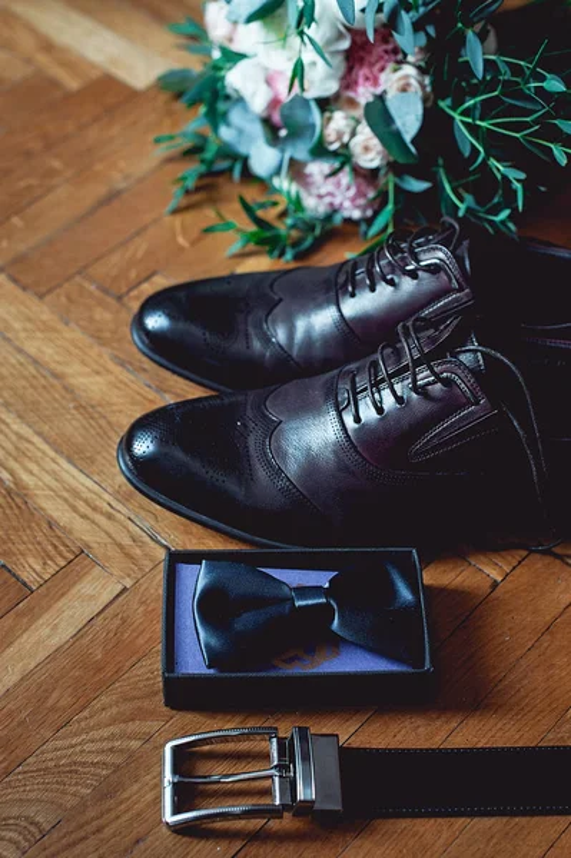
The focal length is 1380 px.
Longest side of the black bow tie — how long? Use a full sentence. End to end, the black bow tie spans about 11.1 centimetres.
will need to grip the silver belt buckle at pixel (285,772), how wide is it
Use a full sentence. The true width of the silver belt buckle at pixel (285,772) is 4.3 centimetres.
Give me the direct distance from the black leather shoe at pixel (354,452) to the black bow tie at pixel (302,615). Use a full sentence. The black leather shoe at pixel (354,452) and the black bow tie at pixel (302,615) are 8.8 centimetres apart.
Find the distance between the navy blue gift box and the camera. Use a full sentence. From the viewpoint of this photo, the navy blue gift box is 68.0 centimetres away.
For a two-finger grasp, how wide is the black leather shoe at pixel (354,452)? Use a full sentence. Measured across, the black leather shoe at pixel (354,452) comes to 9.2 centimetres.
